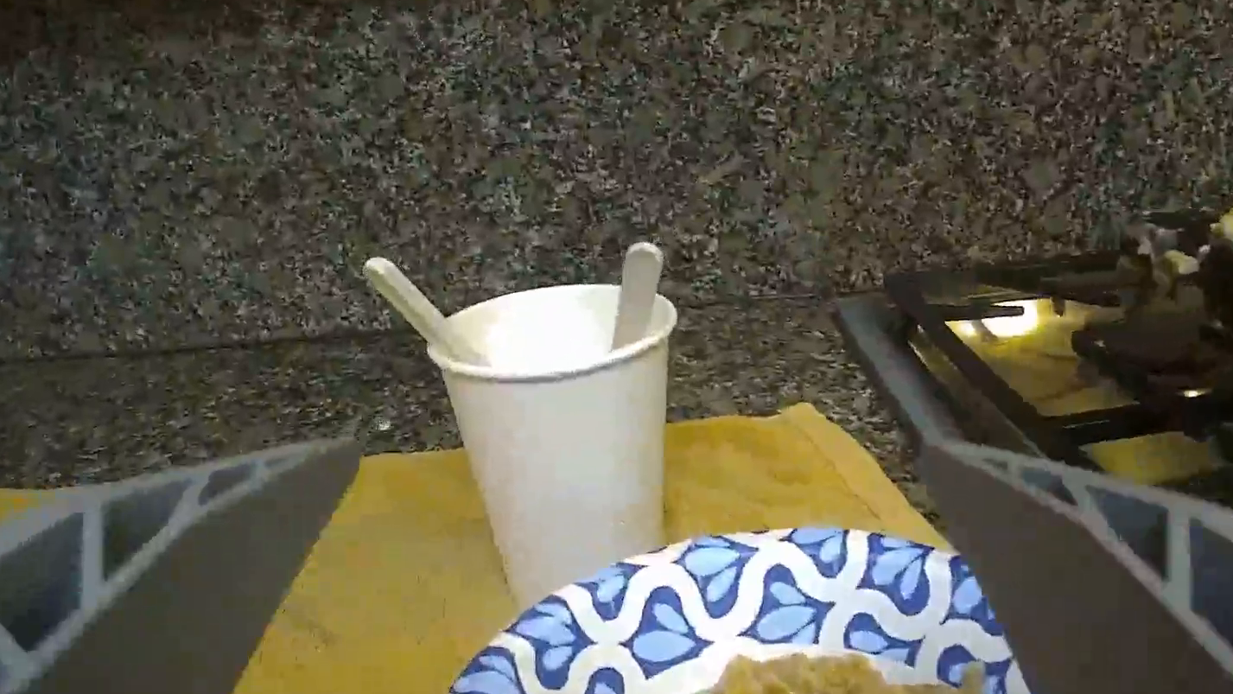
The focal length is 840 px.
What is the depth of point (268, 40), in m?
0.598
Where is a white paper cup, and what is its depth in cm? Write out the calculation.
Pixel: (562, 415)
Endpoints: (471, 466), (665, 399)
Span in the image = √((665 - 471)² + (466 - 399)²) = 205 px
Actual span ≈ 7.1 cm
Depth = focal length · actual span / span in the image = 840 · 7.1 / 205 = 29.1 cm
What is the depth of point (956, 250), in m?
0.646
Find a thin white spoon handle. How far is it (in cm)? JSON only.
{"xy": [639, 272], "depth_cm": 25.8}
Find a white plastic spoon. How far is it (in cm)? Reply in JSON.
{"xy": [409, 302], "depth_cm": 26.8}
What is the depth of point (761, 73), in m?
0.614
